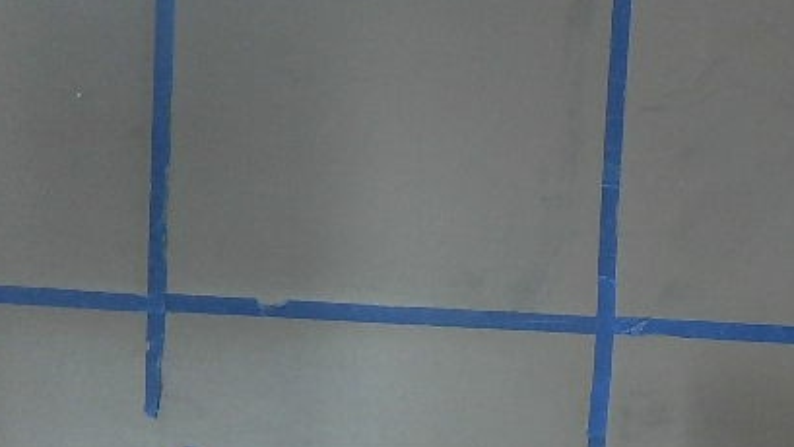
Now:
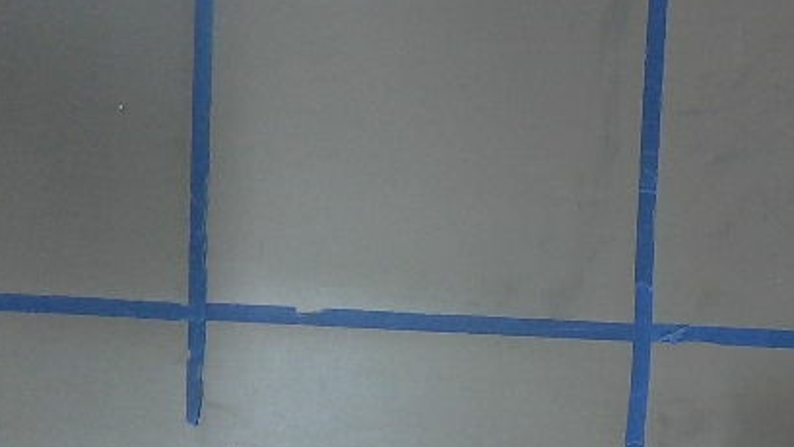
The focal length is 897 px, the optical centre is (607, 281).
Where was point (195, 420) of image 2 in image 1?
[153, 412]
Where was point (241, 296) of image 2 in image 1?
[202, 287]
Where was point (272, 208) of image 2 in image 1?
[234, 199]
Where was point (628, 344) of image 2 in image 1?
[590, 337]
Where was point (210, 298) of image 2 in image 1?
[170, 289]
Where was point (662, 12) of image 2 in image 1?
[627, 9]
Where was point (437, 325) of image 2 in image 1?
[401, 317]
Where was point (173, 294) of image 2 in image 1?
[132, 285]
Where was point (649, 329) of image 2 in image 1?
[611, 322]
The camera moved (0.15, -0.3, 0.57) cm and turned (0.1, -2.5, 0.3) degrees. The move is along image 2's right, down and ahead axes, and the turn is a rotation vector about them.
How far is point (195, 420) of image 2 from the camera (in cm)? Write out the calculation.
Same point in image 1: (153, 412)
Lens distortion: small
With the camera's turn undone = (153, 412) rotated by (-0.1, 2.5, -0.3) degrees = (202, 413)
Disparity in x = 202 - 195 = 7 px, too small to triangulate
Estimated depth ~ 50.1 cm
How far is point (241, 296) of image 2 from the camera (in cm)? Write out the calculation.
Same point in image 1: (202, 287)
Lens distortion: small
With the camera's turn undone = (202, 287) rotated by (-0.1, 2.5, -0.3) degrees = (248, 290)
Disparity in x = 248 - 241 = 7 px, too small to triangulate
Estimated depth ~ 49.5 cm
